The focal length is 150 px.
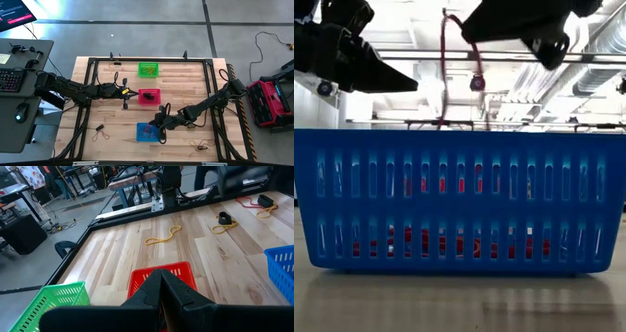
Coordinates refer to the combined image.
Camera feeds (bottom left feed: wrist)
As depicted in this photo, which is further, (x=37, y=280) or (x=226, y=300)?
(x=37, y=280)

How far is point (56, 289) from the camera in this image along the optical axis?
330mm

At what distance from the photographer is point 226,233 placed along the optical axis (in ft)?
1.317

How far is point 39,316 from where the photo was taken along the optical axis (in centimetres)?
30.7

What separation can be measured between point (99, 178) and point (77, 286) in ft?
20.244

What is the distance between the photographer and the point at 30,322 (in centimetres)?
29.0

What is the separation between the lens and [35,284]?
79.43 inches

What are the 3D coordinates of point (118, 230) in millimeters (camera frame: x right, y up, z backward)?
(-117, 78, -598)

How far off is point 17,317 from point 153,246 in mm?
2004

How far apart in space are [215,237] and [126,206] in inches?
56.29

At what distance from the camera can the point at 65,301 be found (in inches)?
13.47

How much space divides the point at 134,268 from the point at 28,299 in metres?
2.091

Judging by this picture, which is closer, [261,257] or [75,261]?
[261,257]

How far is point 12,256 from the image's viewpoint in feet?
9.874

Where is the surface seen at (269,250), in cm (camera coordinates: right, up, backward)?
(20.3, 0.0, -24.5)

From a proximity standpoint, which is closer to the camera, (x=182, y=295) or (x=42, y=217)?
(x=182, y=295)

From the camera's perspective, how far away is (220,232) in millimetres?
412
